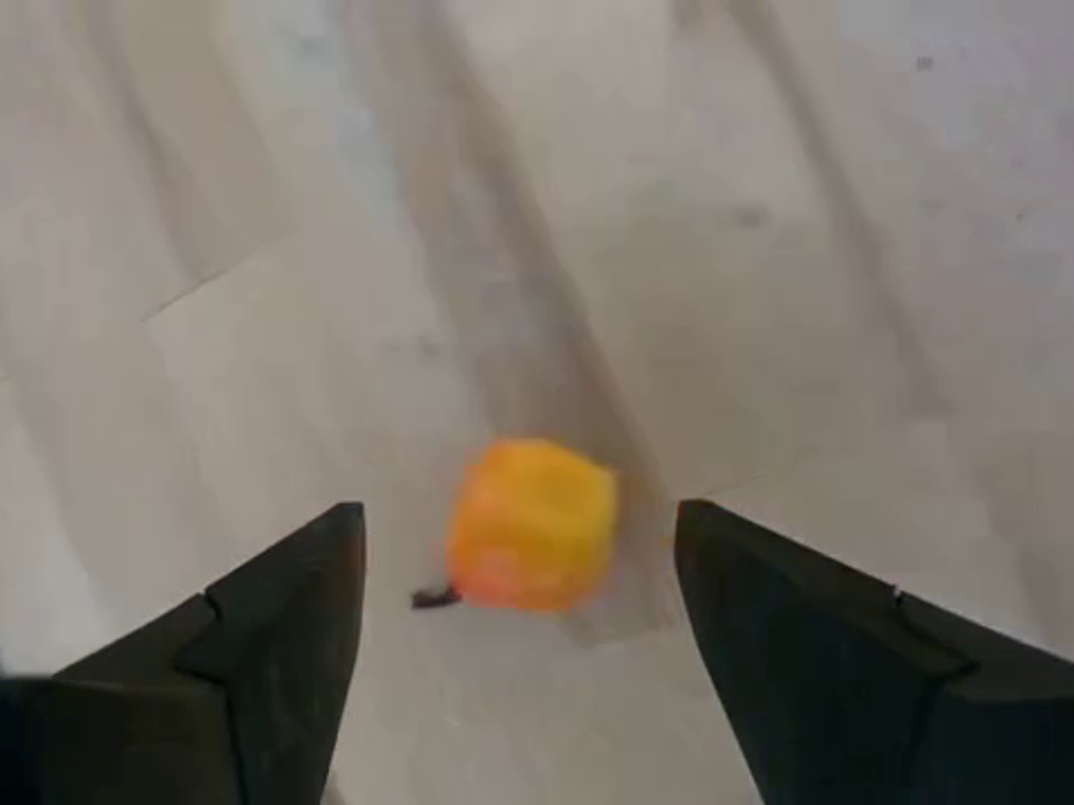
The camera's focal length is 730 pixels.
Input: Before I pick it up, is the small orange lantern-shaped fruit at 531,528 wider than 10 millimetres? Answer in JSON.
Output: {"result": true}
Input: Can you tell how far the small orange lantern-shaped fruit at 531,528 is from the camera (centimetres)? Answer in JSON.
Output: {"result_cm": 11.1}
